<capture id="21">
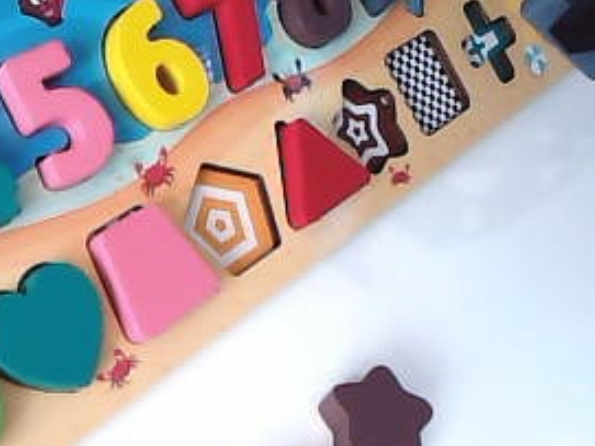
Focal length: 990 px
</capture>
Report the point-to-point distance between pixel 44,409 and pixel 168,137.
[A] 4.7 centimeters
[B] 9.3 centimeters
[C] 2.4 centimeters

B

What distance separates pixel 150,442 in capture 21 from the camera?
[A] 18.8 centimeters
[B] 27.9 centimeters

B

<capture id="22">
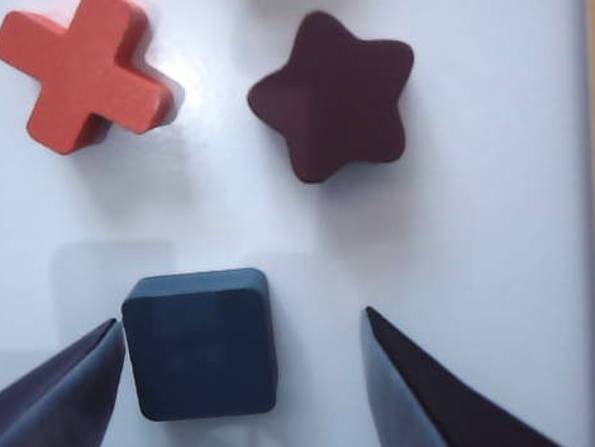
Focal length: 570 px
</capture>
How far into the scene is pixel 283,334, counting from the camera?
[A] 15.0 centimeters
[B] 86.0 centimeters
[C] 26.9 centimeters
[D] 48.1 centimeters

A

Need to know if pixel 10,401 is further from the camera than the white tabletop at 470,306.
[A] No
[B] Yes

A

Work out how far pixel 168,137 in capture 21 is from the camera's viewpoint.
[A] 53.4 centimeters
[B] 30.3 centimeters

B

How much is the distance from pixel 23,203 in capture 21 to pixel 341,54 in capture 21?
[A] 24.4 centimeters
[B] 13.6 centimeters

B

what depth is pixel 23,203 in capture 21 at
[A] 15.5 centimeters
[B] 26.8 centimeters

B

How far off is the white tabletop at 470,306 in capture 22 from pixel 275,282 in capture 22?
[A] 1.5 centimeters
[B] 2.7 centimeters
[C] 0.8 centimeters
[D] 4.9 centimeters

D

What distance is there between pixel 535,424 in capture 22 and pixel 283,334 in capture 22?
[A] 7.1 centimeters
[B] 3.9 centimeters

A

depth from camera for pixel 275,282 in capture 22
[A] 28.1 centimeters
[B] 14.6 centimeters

B

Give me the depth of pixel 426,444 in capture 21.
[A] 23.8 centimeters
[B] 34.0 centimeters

B

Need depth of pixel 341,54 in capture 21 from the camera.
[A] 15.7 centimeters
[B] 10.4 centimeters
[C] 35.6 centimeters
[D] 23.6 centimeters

C

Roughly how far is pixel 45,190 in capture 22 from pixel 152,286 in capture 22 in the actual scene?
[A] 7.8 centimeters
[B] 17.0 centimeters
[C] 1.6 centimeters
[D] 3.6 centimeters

D

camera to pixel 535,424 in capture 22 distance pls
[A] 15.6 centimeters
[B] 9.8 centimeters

A

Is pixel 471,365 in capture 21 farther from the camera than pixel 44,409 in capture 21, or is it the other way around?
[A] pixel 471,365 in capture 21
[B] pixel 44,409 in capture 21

A

